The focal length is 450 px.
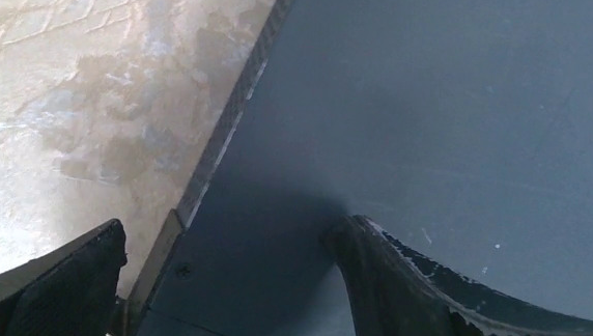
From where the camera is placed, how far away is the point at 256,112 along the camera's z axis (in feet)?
0.427

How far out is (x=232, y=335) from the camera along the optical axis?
0.135 metres

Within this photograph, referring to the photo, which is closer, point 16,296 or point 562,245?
point 16,296

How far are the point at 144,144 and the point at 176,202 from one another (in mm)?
25

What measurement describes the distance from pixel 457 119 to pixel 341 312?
75mm

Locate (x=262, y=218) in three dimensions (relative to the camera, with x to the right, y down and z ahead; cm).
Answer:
(-1.0, 1.5, 13.5)

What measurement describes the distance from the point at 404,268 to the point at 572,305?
0.395 feet

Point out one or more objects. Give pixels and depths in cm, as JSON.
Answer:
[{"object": "switch", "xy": [490, 85], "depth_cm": 15.7}]

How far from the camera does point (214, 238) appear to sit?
0.429 ft

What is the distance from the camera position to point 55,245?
157 millimetres

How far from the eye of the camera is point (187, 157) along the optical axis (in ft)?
0.558

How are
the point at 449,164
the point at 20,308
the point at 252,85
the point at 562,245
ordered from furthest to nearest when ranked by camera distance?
1. the point at 562,245
2. the point at 449,164
3. the point at 252,85
4. the point at 20,308

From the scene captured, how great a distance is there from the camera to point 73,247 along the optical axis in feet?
0.352

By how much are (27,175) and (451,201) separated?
5.86 inches

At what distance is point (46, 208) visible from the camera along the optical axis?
15.5 cm

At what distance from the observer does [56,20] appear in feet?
0.494

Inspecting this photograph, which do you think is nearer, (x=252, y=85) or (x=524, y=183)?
(x=252, y=85)

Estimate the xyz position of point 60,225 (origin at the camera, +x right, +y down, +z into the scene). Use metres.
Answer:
(-0.086, 0.021, 0.157)
